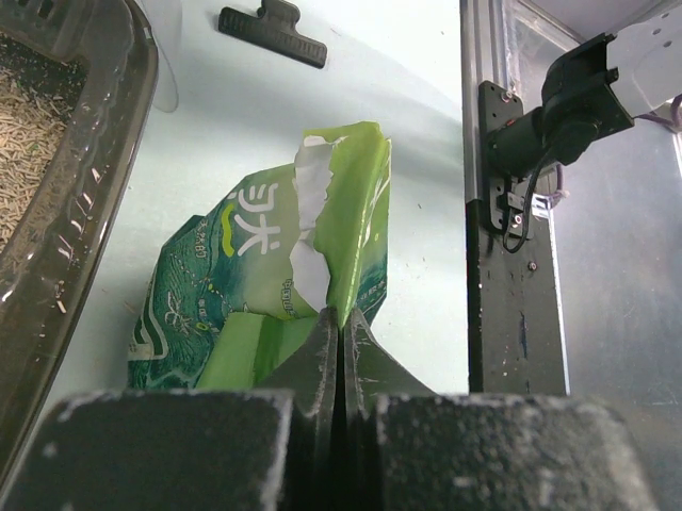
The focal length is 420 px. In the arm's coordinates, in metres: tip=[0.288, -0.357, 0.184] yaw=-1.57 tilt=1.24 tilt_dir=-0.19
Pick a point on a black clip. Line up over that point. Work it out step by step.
Black clip: at (271, 31)
Spot straight below the gripper: (339, 308)
Gap right in the image ≈ 0.012 m, ignoring height (the point only appears left of the landing spot because of the viewpoint)
Gap up in the image ≈ 0.283 m
Image right, in the arm's axes = (cos(yaw), sin(yaw)) = (cos(-1.57), sin(-1.57)) = (0.001, -1.000)
Image up, in the arm's axes = (-sin(yaw), cos(yaw)) = (1.000, 0.001)
Move = gap right · image right + gap up · image up = 0.012 · (0.001, -1.000) + 0.283 · (1.000, 0.001) = (0.283, -0.012) m
New position = tip + move = (0.288, -0.357) + (0.283, -0.012) = (0.571, -0.369) m
Distance to move = √(0.283² + (-0.012)²) = 0.283 m
Lined up already (within 0.02 m)? 0.283 ≥ 0.02, so no
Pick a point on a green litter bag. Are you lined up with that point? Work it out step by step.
Green litter bag: at (292, 245)
Spot straight below the gripper: (339, 308)
Gap right in the image ≈ -0.014 m
Gap up in the image ≈ 0.025 m
Image right, in the arm's axes = (cos(yaw), sin(yaw)) = (cos(-1.57), sin(-1.57)) = (0.001, -1.000)
Image up, in the arm's axes = (-sin(yaw), cos(yaw)) = (1.000, 0.001)
Move = gap right · image right + gap up · image up = -0.014 · (0.001, -1.000) + 0.025 · (1.000, 0.001) = (0.025, 0.014) m
New position = tip + move = (0.288, -0.357) + (0.025, 0.014) = (0.313, -0.343) m
Distance to move = √(0.025² + 0.014²) = 0.029 m
Lined up (within 0.02 m)? 0.029 ≥ 0.02, so no
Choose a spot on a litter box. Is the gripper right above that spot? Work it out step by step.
Litter box: at (83, 53)
Spot straight below the gripper: (339, 308)
Gap right in the image ≈ -0.108 m
Gap up in the image ≈ 0.145 m
Image right, in the arm's axes = (cos(yaw), sin(yaw)) = (cos(-1.57), sin(-1.57)) = (0.001, -1.000)
Image up, in the arm's axes = (-sin(yaw), cos(yaw)) = (1.000, 0.001)
Move = gap right · image right + gap up · image up = -0.108 · (0.001, -1.000) + 0.145 · (1.000, 0.001) = (0.145, 0.108) m
New position = tip + move = (0.288, -0.357) + (0.145, 0.108) = (0.433, -0.249) m
Distance to move = √(0.145² + 0.108²) = 0.181 m
Lined up (within 0.02 m)? 0.181 ≥ 0.02, so no
